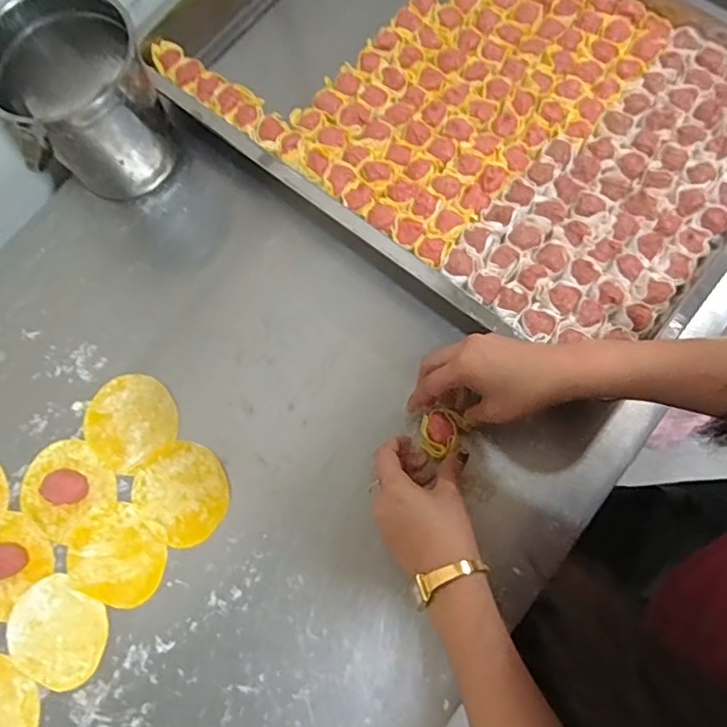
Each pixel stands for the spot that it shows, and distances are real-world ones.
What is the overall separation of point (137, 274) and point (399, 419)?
0.957 ft

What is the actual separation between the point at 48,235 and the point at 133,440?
0.236 m

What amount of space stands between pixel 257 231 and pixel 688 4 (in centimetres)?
46.9

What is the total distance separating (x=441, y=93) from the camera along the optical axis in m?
0.588

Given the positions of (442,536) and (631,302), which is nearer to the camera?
(442,536)

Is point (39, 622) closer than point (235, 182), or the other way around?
point (39, 622)

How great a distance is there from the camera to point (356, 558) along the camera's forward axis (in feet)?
1.614

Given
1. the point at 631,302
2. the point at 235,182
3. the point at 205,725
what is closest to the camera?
the point at 205,725

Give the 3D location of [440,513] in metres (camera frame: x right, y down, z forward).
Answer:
(0.057, 0.111, 0.426)

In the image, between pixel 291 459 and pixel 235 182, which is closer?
pixel 291 459

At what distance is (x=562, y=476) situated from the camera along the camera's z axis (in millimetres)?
494

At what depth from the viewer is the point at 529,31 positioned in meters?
0.599

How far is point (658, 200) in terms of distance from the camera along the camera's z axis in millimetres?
532

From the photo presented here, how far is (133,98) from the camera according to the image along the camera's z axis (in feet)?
1.801

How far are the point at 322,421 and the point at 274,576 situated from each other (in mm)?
139

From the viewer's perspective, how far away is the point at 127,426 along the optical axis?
537 mm

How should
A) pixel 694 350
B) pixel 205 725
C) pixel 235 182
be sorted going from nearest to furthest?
pixel 694 350
pixel 205 725
pixel 235 182

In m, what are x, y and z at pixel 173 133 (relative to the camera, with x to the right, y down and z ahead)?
(-0.194, -0.234, 0.627)

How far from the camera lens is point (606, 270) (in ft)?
1.701

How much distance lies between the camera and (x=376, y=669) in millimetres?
462

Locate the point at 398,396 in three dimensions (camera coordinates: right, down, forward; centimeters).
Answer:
(3.2, 3.1, 52.9)

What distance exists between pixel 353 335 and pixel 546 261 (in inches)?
7.28

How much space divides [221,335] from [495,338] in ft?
0.844
